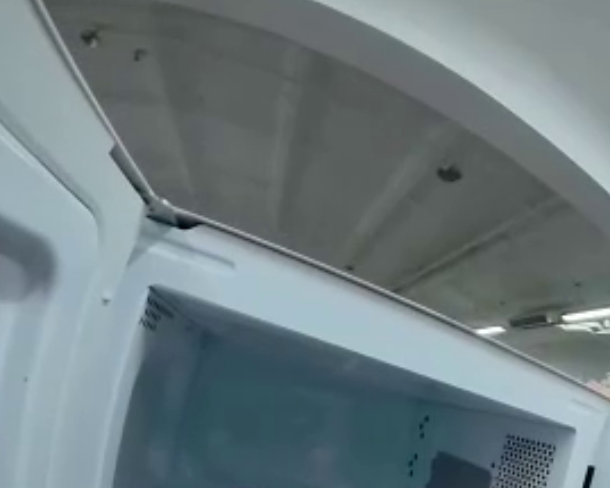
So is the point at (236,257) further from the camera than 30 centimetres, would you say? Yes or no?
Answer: no
